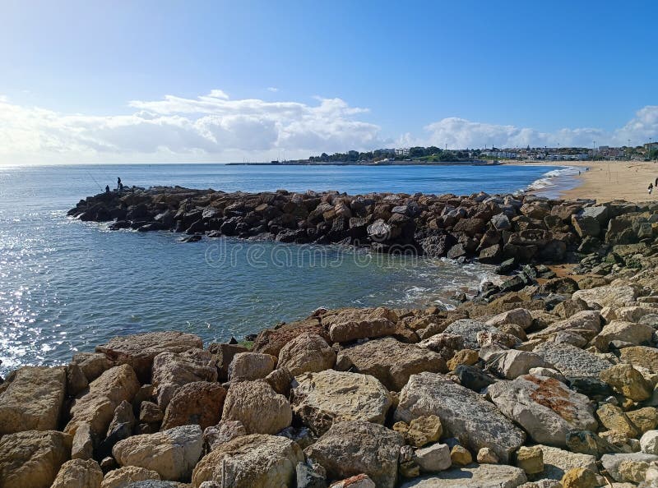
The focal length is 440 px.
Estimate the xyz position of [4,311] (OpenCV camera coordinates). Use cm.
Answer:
(-914, 191, 1249)

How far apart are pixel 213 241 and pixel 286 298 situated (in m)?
11.5

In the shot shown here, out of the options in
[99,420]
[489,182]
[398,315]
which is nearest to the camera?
[99,420]

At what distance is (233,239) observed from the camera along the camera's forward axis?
77.5 ft

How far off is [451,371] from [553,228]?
1506 centimetres

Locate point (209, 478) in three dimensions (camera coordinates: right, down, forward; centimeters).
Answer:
(-99, 194, 367)

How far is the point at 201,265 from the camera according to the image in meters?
17.8

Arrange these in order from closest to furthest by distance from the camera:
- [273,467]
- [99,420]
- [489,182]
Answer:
[273,467]
[99,420]
[489,182]

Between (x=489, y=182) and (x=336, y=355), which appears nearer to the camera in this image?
(x=336, y=355)

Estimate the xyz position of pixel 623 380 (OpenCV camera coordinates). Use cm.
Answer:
(303, 141, 457)

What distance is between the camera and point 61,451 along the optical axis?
14.4 ft

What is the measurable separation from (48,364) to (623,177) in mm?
57509

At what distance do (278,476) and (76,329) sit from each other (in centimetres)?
950

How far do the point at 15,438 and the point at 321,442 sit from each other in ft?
10.2

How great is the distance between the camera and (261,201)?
27797mm

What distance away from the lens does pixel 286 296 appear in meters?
13.3

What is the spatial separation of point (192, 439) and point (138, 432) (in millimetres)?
1030

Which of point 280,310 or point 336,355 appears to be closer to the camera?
point 336,355

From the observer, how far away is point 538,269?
1473cm

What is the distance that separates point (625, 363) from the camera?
498cm

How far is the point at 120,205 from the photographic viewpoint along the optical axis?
109 feet

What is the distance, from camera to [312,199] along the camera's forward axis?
85.5ft

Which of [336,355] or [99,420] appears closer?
[99,420]
